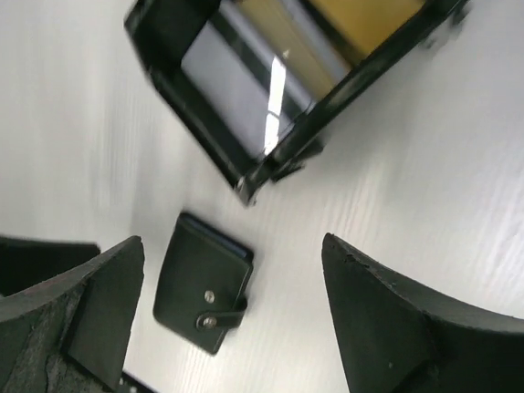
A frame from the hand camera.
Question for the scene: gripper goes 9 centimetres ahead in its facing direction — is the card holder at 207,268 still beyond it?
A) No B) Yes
A)
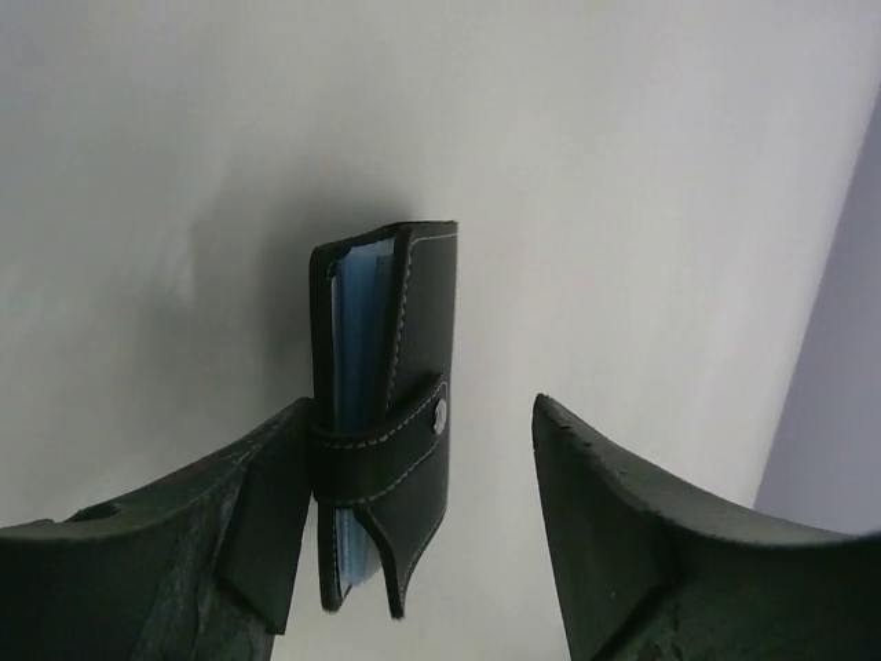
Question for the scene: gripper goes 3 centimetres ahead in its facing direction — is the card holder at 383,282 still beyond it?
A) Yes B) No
B)
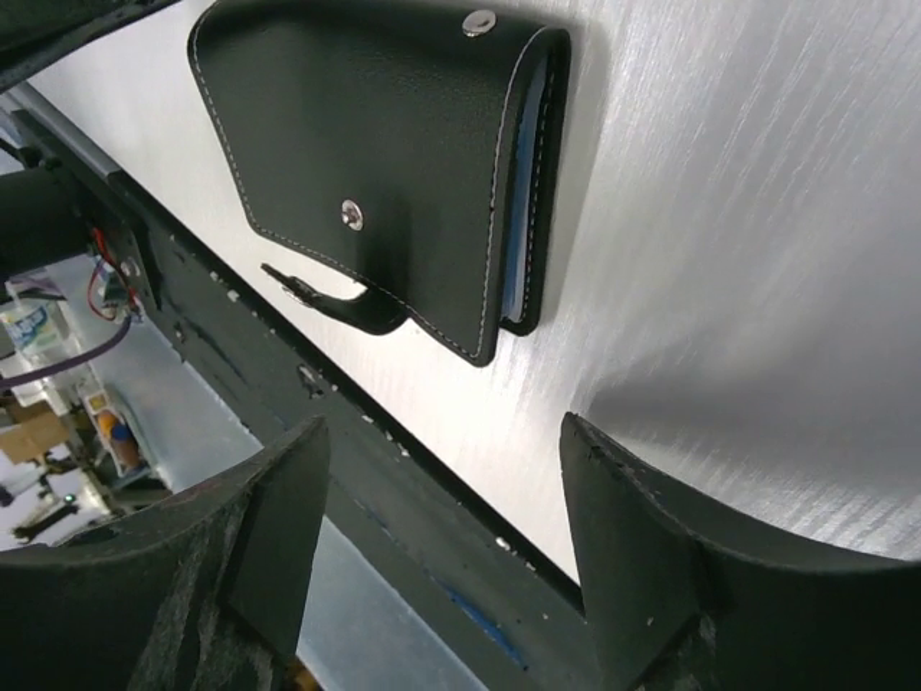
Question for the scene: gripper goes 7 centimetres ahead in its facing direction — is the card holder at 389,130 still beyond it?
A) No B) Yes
A)
